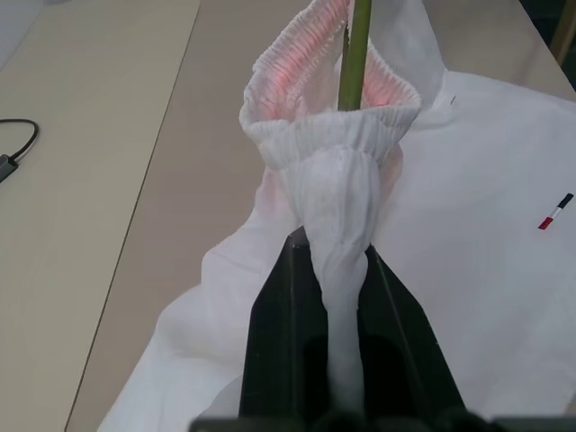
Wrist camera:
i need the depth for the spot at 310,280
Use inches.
around 2.5 inches
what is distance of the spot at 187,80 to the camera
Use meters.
around 0.426 meters
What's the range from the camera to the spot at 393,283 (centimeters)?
around 6.5 centimeters
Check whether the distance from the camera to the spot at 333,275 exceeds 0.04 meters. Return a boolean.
true
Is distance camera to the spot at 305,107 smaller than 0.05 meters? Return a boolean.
false
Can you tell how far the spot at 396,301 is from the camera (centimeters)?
around 6.3 centimeters
